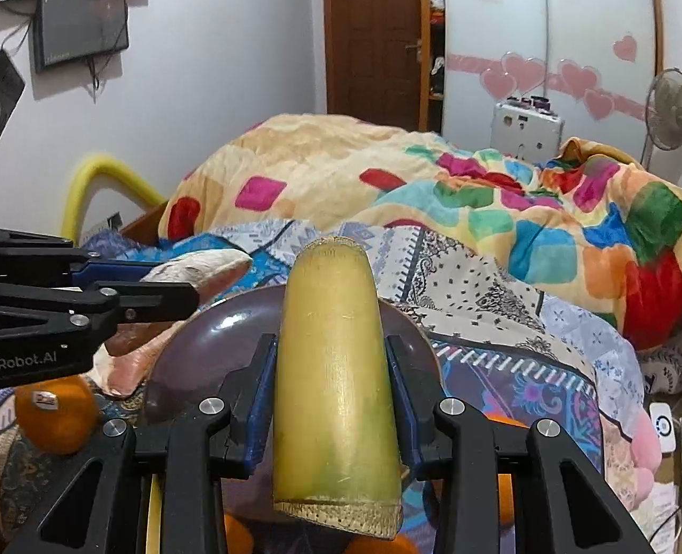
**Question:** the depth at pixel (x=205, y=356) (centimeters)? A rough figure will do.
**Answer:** 23 cm.

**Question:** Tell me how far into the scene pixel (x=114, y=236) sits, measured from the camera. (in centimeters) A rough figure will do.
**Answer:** 58 cm.

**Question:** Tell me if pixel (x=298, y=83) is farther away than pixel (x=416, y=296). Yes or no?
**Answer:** Yes.

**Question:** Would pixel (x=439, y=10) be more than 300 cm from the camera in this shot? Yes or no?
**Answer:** No.

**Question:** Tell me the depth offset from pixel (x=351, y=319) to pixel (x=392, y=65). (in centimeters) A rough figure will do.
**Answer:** 207 cm.

